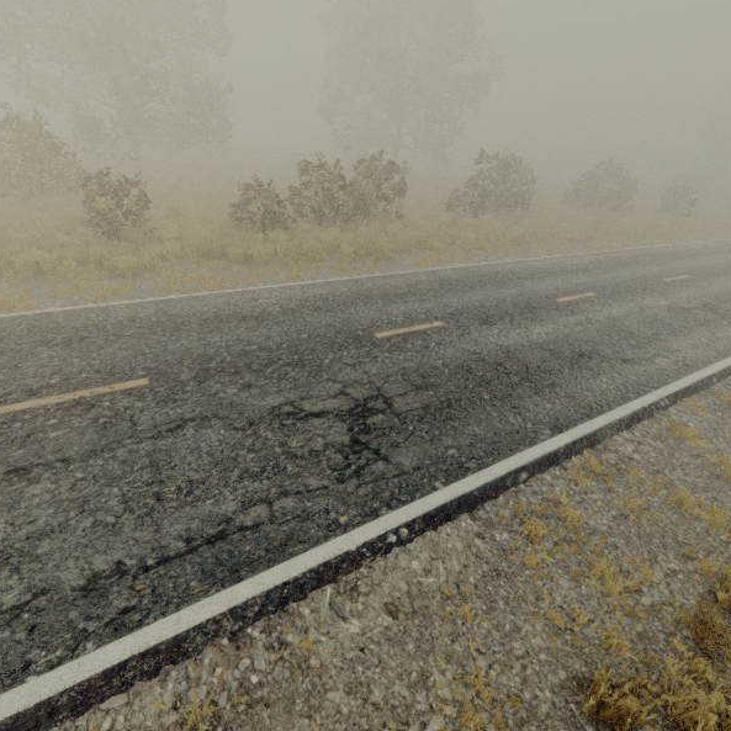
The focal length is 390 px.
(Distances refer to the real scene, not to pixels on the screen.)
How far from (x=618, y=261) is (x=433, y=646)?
54.1 ft

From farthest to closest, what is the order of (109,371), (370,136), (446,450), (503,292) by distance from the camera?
(370,136) > (503,292) > (109,371) > (446,450)

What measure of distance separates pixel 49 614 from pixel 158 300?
6.81 meters

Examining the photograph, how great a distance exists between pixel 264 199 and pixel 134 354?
9.62 meters

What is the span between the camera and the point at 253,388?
236 inches

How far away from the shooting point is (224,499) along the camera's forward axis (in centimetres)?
430

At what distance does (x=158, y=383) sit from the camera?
5.85 m

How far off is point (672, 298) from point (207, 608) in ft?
46.1

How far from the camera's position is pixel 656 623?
3.86 meters

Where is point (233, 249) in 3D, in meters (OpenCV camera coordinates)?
(-4.08, -3.59, 12.02)

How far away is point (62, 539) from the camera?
3.73 metres

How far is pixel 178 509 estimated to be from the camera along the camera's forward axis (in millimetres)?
4133

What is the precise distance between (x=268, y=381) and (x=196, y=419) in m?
1.26

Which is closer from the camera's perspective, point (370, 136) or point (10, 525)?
point (10, 525)

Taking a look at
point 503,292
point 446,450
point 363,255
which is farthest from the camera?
point 363,255

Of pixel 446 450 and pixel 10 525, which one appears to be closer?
pixel 10 525

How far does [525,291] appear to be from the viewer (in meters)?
11.2

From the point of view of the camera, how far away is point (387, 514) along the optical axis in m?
4.41

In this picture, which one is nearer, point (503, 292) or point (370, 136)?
point (503, 292)

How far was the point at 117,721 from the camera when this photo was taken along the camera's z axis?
2838mm

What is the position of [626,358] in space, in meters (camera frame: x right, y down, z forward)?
(5.39, -0.17, 8.24)

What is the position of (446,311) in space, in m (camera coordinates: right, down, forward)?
(1.92, -1.30, 9.36)
